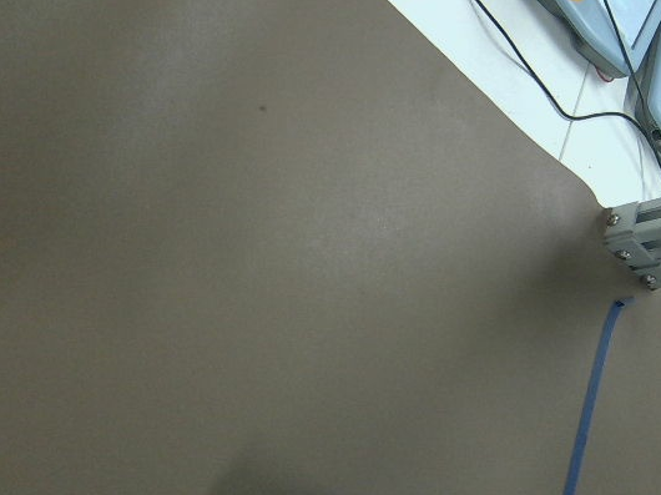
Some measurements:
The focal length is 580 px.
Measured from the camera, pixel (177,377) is 0.245 m away.
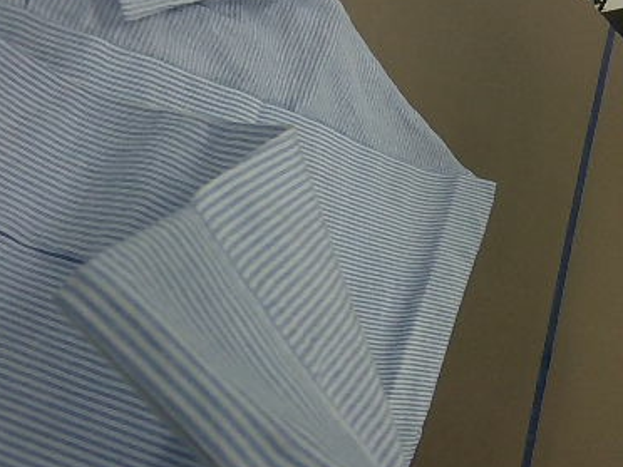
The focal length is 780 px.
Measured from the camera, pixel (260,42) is 0.373 m away.
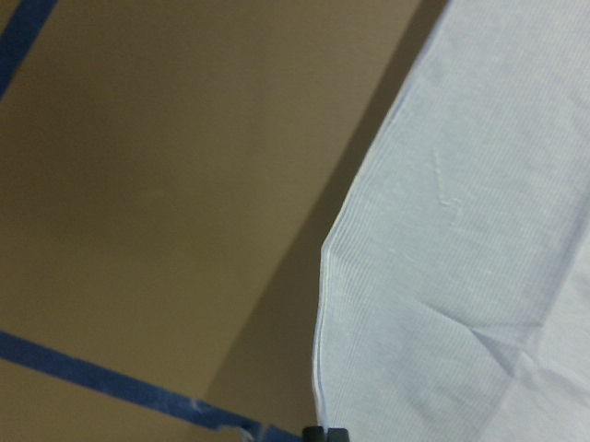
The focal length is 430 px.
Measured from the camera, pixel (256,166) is 0.176 m away.
